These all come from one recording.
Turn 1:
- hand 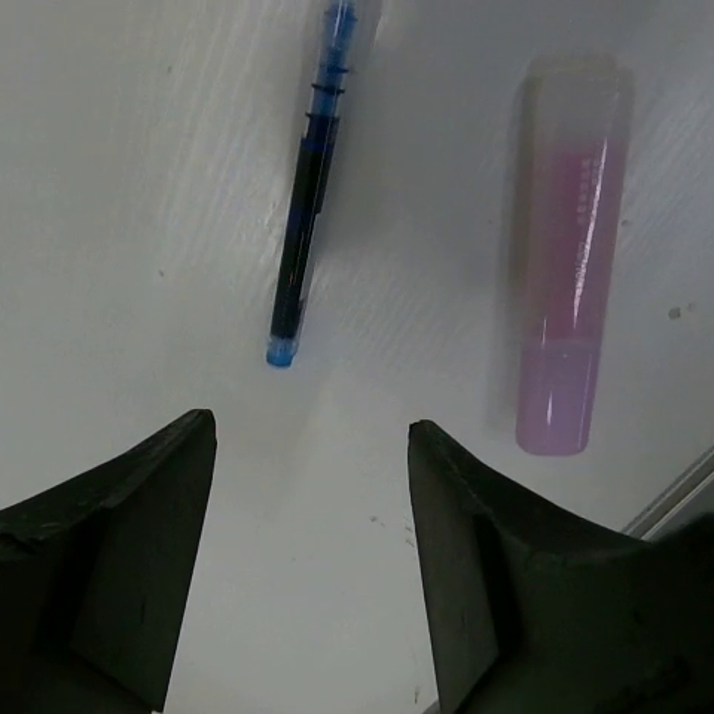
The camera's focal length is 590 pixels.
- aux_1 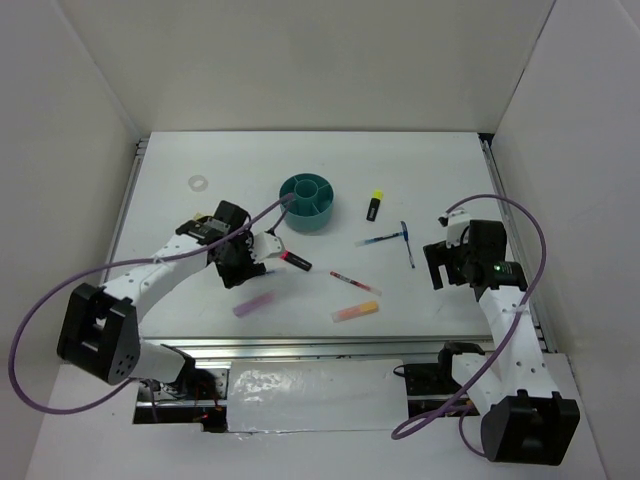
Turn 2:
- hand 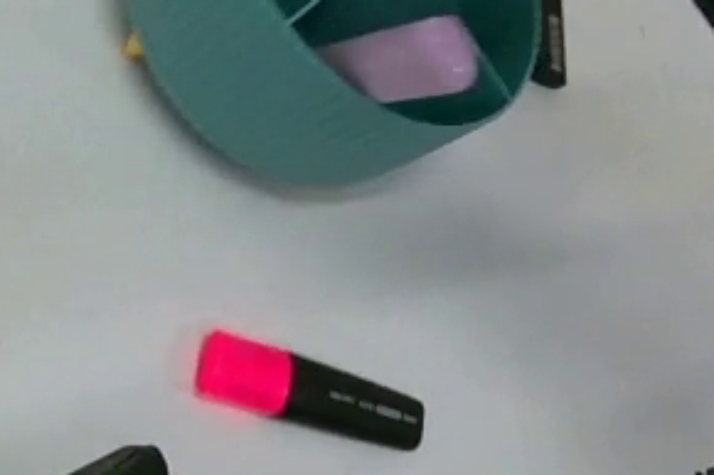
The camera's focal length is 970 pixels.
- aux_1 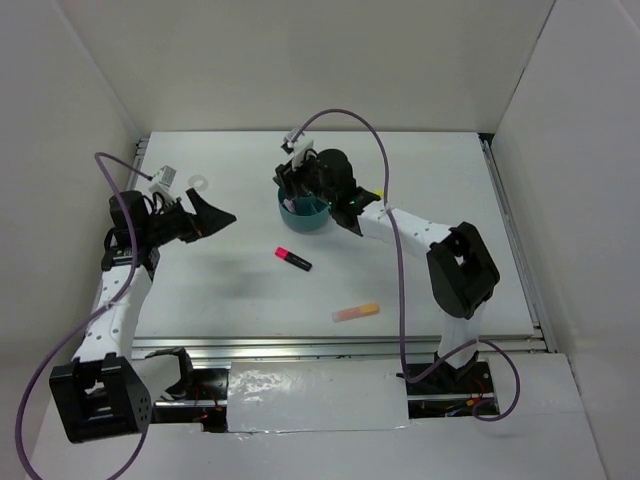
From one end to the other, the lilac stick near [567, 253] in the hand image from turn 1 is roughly 11.9 cm.
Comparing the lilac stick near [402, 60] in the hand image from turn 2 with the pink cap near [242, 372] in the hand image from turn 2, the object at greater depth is the pink cap.
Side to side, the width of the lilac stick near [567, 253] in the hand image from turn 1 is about 2.9 cm.
